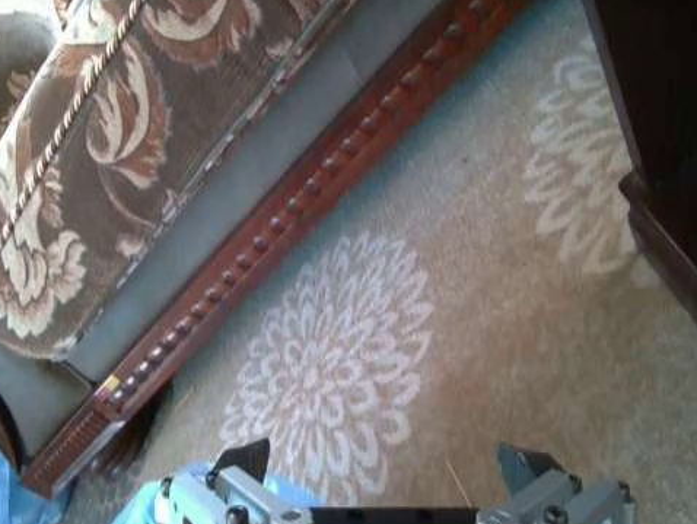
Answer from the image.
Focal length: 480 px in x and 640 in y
**What's the depth of the point at (476, 215) in this frame? Report lengths in centimeters.**
68.5 cm

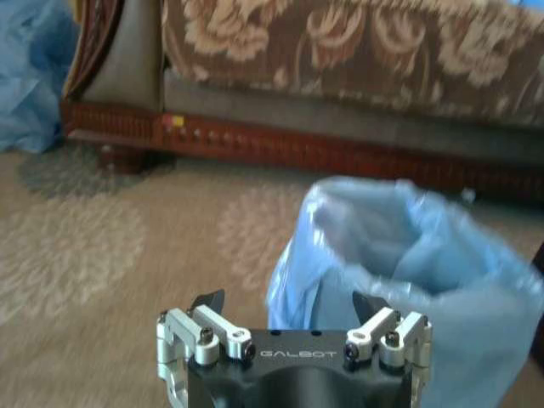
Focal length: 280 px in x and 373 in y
**What's the depth of the point at (98, 354) in this frame? Report lengths in centimeters.**
44.6 cm

